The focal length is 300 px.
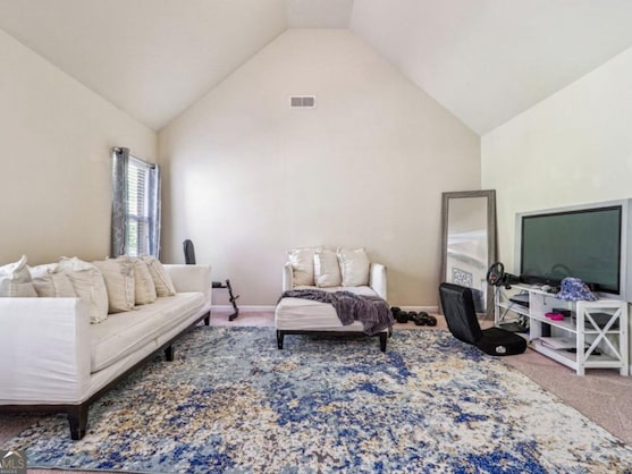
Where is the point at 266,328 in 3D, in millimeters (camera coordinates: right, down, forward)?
(-605, 1109, 3680)

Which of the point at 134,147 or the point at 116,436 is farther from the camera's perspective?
the point at 134,147

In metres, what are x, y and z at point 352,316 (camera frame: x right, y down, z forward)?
(0.35, 0.77, 2.90)

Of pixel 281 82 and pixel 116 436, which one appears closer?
pixel 116 436

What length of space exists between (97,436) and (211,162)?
145 inches

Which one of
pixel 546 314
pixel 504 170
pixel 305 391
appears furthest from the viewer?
pixel 504 170

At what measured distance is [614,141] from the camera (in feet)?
8.31

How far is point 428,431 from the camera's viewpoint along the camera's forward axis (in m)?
1.70

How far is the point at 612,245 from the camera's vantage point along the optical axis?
244 cm

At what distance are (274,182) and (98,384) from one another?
10.9 ft

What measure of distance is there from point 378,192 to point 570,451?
11.5ft

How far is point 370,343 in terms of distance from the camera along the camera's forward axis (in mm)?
3151

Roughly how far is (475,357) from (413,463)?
165 centimetres

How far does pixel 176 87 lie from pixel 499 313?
5.12m

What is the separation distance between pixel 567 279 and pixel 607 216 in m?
0.60

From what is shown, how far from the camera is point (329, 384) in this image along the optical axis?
224cm

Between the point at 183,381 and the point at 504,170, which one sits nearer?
the point at 183,381

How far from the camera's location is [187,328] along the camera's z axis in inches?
123

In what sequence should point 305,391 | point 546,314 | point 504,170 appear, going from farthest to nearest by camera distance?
point 504,170 > point 546,314 > point 305,391

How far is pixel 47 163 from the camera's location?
272cm

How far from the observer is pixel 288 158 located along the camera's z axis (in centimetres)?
457

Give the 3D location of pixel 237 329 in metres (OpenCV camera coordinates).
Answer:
(-0.94, 1.11, 3.63)

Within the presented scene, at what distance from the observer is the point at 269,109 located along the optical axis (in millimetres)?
4574
